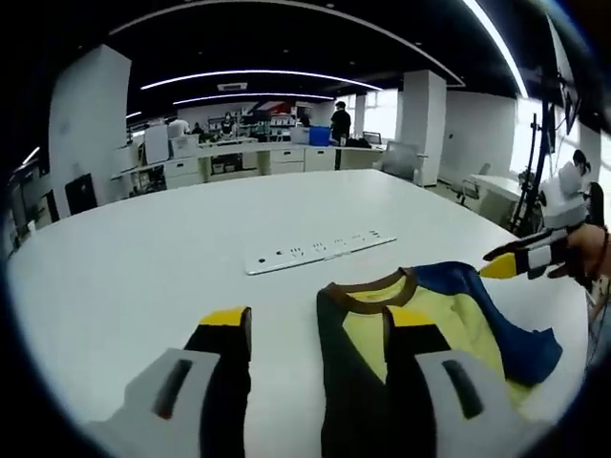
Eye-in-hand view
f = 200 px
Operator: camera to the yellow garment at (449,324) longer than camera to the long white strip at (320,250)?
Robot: No
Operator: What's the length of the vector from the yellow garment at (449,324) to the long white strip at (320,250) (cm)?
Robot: Best guess: 24.1 cm.
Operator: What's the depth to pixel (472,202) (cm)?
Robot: 202.2 cm or so.
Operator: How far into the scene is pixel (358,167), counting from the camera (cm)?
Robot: Around 326.2 cm.
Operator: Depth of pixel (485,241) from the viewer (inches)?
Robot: Its depth is about 15.1 in.
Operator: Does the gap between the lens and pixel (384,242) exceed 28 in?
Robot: No
